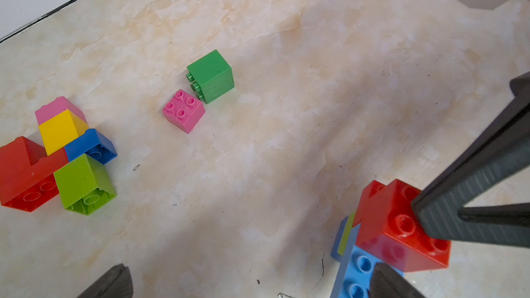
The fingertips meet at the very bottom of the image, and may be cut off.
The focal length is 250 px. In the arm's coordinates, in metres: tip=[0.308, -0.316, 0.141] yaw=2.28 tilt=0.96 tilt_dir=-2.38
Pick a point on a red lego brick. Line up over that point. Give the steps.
Red lego brick: at (23, 167)
Going straight down, the gripper lands at: (257, 280)
Offset right in the picture ≈ -0.215 m
Offset up in the picture ≈ 0.089 m
Picture right, in the arm's axes = (cos(yaw), sin(yaw)) = (cos(2.28), sin(2.28)) = (-0.651, 0.759)
Picture up, in the arm's axes = (-sin(yaw), cos(yaw)) = (-0.759, -0.651)
Move = offset right * picture right + offset up * picture up = -0.215 * (-0.651, 0.759) + 0.089 * (-0.759, -0.651) = (0.072, -0.221) m
Goal = tip + move = (0.308, -0.316) + (0.072, -0.221) = (0.380, -0.537) m
Length of the move = sqrt(0.072^2 + (-0.221)^2) = 0.232 m
Already lined up (within 0.02 m)? 0.232 >= 0.02, so no
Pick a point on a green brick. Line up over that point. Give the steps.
Green brick: at (83, 181)
Going straight down, the gripper lands at: (257, 280)
Offset right in the picture ≈ -0.154 m
Offset up in the picture ≈ 0.074 m
Picture right, in the arm's axes = (cos(yaw), sin(yaw)) = (cos(2.28), sin(2.28)) = (-0.651, 0.759)
Picture up, in the arm's axes = (-sin(yaw), cos(yaw)) = (-0.759, -0.651)
Move = offset right * picture right + offset up * picture up = -0.154 * (-0.651, 0.759) + 0.074 * (-0.759, -0.651) = (0.044, -0.165) m
Goal = tip + move = (0.308, -0.316) + (0.044, -0.165) = (0.352, -0.481) m
Length of the move = sqrt(0.044^2 + (-0.165)^2) = 0.171 m
Already lined up (within 0.02 m)? 0.171 >= 0.02, so no
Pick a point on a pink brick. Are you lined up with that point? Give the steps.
Pink brick: at (184, 110)
Going straight down, the gripper lands at: (257, 280)
Offset right in the picture ≈ -0.072 m
Offset up in the picture ≈ 0.148 m
Picture right, in the arm's axes = (cos(yaw), sin(yaw)) = (cos(2.28), sin(2.28)) = (-0.651, 0.759)
Picture up, in the arm's axes = (-sin(yaw), cos(yaw)) = (-0.759, -0.651)
Move = offset right * picture right + offset up * picture up = -0.072 * (-0.651, 0.759) + 0.148 * (-0.759, -0.651) = (-0.065, -0.151) m
Goal = tip + move = (0.308, -0.316) + (-0.065, -0.151) = (0.243, -0.467) m
Length of the move = sqrt((-0.065)^2 + (-0.151)^2) = 0.164 m
Lined up (within 0.02 m)? 0.164 >= 0.02, so no
